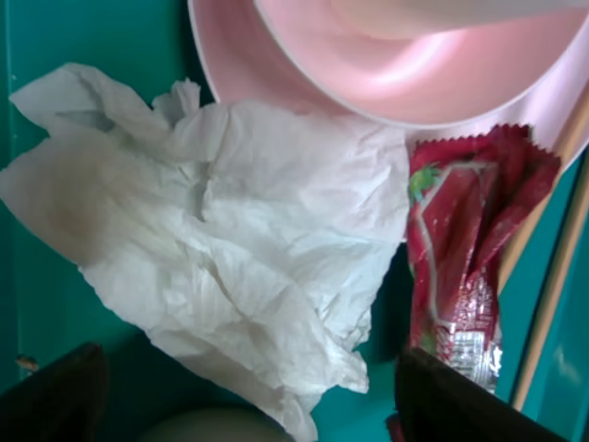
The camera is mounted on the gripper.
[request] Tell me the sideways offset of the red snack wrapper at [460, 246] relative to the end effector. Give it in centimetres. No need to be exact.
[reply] right by 8
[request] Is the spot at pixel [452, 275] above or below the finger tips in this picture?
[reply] above
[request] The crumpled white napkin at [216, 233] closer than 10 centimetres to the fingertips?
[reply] yes
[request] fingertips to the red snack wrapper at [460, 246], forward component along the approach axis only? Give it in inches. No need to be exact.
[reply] 2
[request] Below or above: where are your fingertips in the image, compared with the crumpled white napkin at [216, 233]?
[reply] below
